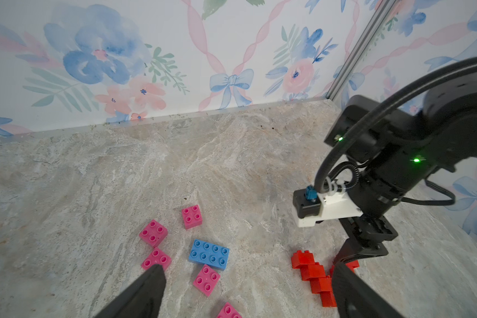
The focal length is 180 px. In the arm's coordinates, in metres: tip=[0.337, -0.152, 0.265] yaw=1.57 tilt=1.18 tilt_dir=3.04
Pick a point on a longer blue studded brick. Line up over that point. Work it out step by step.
Longer blue studded brick: at (211, 254)
Going straight down, the gripper lands at: (210, 311)
Offset right in the picture ≈ -0.009 m
Offset up in the picture ≈ 0.071 m
Picture right, in the arm's axes = (cos(yaw), sin(yaw)) = (cos(1.57), sin(1.57)) = (0.001, 1.000)
Picture up, in the arm's axes = (-sin(yaw), cos(yaw)) = (-1.000, 0.001)
Move = offset right · picture right + offset up · picture up = -0.009 · (0.001, 1.000) + 0.071 · (-1.000, 0.001) = (-0.071, -0.009) m
Goal = tip + move = (0.337, -0.152) + (-0.071, -0.009) = (0.266, -0.161) m
Distance to move = √((-0.071)² + (-0.009)²) = 0.072 m
Lined up to begin with (within 0.02 m)? 0.072 ≥ 0.02, so no
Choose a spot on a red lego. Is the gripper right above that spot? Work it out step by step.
Red lego: at (301, 259)
Going straight down, the gripper lands at: (210, 311)
Offset right in the picture ≈ 0.155 m
Offset up in the picture ≈ 0.072 m
Picture right, in the arm's axes = (cos(yaw), sin(yaw)) = (cos(1.57), sin(1.57)) = (0.001, 1.000)
Picture up, in the arm's axes = (-sin(yaw), cos(yaw)) = (-1.000, 0.001)
Move = offset right · picture right + offset up · picture up = 0.155 · (0.001, 1.000) + 0.072 · (-1.000, 0.001) = (-0.072, 0.155) m
Goal = tip + move = (0.337, -0.152) + (-0.072, 0.155) = (0.265, 0.003) m
Distance to move = √((-0.072)² + 0.155²) = 0.171 m
Lined up (within 0.02 m)? 0.171 ≥ 0.02, so no
